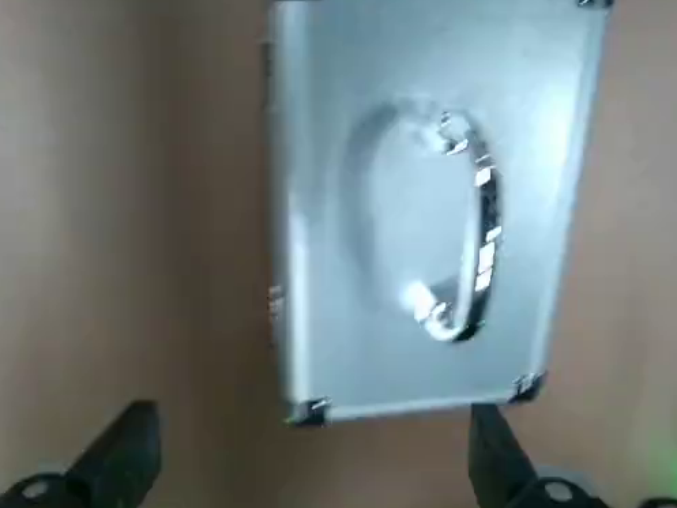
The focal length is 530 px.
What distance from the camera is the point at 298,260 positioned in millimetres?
268

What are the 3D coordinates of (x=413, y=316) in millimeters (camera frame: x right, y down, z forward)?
(41, 34, 288)

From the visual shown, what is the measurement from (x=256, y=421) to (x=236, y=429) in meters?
0.020

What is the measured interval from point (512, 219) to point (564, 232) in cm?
3.3

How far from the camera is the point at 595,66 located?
9.75 inches

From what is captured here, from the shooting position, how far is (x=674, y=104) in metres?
0.430

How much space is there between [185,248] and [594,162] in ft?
1.125

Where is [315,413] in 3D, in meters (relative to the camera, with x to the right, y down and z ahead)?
(-0.013, 0.091, 0.304)

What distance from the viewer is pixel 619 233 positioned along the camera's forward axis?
471mm

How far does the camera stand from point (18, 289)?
0.403 meters

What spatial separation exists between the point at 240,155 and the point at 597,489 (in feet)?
1.772

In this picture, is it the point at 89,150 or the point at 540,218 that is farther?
the point at 89,150

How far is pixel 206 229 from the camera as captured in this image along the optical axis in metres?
0.407

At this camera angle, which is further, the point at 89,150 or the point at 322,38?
the point at 89,150

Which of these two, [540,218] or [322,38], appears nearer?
[322,38]

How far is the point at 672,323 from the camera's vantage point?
0.520 meters

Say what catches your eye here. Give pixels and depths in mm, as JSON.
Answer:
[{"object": "kit", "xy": [432, 177], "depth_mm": 258}]

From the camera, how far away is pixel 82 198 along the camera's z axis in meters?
0.384
